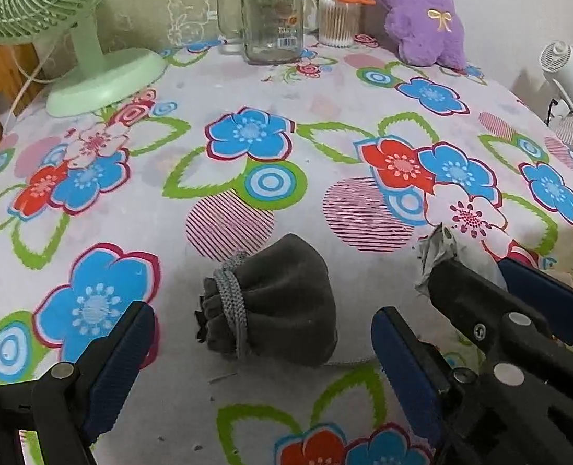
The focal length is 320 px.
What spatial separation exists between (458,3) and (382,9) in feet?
0.712

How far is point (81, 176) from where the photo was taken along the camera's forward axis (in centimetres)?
22.7

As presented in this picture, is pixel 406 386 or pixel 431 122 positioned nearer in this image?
pixel 406 386

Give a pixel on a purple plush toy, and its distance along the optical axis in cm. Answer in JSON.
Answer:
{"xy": [420, 7], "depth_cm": 33.6}

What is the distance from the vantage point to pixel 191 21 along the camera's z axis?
0.408 meters

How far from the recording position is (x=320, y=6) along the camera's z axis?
0.378 metres

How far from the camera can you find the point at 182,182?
220 mm

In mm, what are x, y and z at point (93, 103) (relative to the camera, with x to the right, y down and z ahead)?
(-219, -148, 299)

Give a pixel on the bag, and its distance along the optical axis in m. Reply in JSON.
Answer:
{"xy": [445, 250], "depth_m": 0.110}

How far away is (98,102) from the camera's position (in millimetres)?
301

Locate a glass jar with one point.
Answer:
(271,10)

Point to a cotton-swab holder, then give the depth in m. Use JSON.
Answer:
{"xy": [337, 19], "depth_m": 0.380}

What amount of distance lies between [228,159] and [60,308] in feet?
0.522

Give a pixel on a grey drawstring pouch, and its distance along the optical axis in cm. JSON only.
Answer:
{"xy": [279, 302], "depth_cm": 12.3}

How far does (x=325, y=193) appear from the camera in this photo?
0.699 feet

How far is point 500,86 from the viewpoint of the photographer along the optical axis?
37.0cm

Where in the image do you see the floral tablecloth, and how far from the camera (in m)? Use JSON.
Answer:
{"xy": [257, 167], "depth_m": 0.230}

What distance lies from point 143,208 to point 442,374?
199mm

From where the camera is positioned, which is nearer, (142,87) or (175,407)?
(175,407)

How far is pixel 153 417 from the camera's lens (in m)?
0.122

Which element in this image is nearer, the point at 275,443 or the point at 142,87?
the point at 275,443

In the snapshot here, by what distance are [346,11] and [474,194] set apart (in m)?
0.321

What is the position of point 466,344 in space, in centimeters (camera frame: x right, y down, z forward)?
(9.7, 6.0, 14.5)
